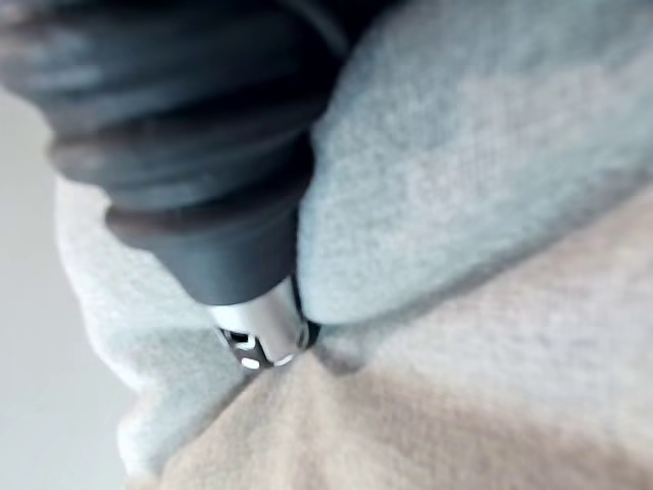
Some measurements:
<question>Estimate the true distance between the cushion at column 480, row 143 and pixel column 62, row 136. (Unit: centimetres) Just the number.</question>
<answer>7.9</answer>
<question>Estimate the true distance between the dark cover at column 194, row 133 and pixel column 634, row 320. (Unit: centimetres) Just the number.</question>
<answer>7.2</answer>
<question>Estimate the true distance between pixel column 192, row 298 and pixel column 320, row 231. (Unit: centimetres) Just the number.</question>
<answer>4.3</answer>
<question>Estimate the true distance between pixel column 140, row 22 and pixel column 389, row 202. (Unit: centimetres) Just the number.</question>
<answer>5.0</answer>
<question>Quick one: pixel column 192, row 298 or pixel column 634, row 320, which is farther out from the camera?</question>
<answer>pixel column 192, row 298</answer>
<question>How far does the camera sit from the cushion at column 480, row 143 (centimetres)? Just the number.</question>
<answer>5.4</answer>
